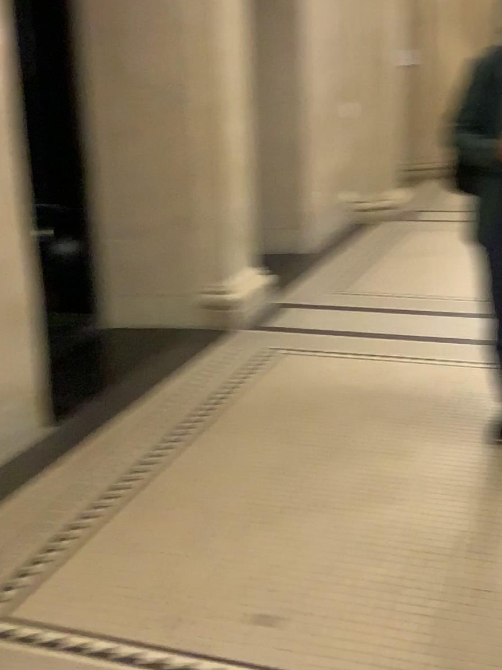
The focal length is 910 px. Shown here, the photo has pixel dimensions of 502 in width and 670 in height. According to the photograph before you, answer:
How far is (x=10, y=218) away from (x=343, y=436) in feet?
5.45

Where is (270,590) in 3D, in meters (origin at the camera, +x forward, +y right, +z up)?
(2.78, 0.06, -0.77)

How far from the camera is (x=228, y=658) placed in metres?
2.43

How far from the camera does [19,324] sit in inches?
149

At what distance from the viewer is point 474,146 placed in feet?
11.3

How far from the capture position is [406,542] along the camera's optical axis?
303 cm

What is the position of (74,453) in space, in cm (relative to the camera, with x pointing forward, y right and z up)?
(384, -74, -50)

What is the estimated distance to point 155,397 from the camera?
4.48 meters

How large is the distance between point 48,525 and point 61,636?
72 centimetres

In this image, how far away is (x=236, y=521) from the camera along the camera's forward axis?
3234mm

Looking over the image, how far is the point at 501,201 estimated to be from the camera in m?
3.46

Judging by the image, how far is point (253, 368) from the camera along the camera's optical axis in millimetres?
4885

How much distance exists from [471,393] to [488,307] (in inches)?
31.5

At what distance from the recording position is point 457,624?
2.56 meters

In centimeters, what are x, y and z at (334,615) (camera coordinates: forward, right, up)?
(263, 24, -80)
